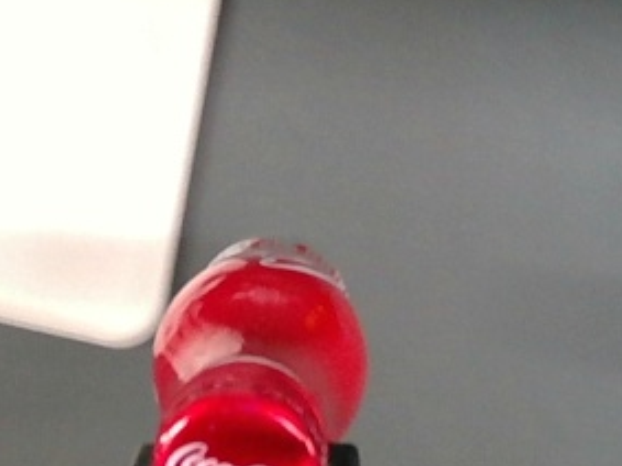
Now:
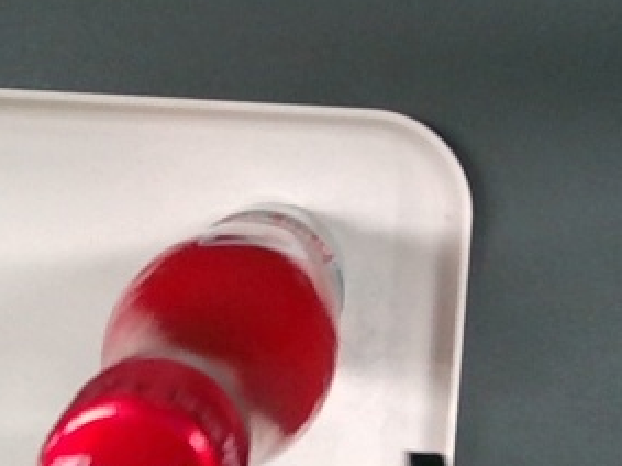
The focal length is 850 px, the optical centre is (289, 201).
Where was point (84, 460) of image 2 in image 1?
moved
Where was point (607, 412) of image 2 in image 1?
[290, 128]
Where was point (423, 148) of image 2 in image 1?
out of view
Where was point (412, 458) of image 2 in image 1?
on the gripper
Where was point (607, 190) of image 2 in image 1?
[306, 3]
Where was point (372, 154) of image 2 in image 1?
out of view
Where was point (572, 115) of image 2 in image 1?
out of view
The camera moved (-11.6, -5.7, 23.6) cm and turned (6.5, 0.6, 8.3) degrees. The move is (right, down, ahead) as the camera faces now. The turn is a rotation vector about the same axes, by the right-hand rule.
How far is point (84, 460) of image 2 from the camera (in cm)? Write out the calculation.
Same point in image 1: it moved, so can't triangulate
Depth by eye: about 11.2 cm
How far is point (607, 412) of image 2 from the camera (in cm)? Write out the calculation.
Same point in image 1: (290, 128)
Lens distortion: small
Without the rotation = (290, 128) rotated by (-6.5, -0.6, -8.3) degrees = (278, 226)
Parallax in x = 278 - 607 = -329 px
Pixels from centre = 278 - 289 = -11 px
Depth = (focal length * move right - pixels from centre * move ahead) / parallax = (850 * (-11.6) - (-11) * 23.6) / (-329) = (-9860 - (-259.6)) / (-329) = -9600.4 / (-329) = 29.2 cm
